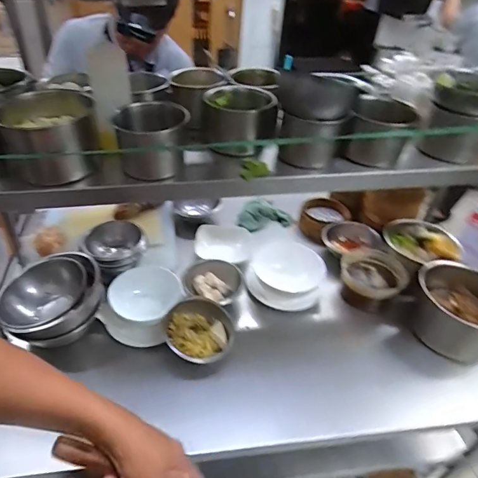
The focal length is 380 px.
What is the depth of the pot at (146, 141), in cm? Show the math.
Opposite edges: (151, 101), (151, 182)
Actual span ≈ 13.6 cm
Apparent span = 182 - 101 = 81 px
Distance from the camera = focal length · actual span / apparent span = 380 · 13.6 / 81 = 63.8 cm
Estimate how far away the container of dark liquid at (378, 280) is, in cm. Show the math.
Opposite edges: (340, 278), (409, 278)
Actual span ≈ 17.1 cm
Apparent span = 409 - 340 = 69 px
Distance from the camera = focal length · actual span / apparent span = 380 · 17.1 / 69 = 94.2 cm
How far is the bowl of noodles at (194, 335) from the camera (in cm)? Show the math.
Opposite edges: (163, 330), (234, 330)
Actual span ≈ 15.6 cm
Apparent span = 234 - 163 = 71 px
Distance from the camera = focal length · actual span / apparent span = 380 · 15.6 / 71 = 83.5 cm
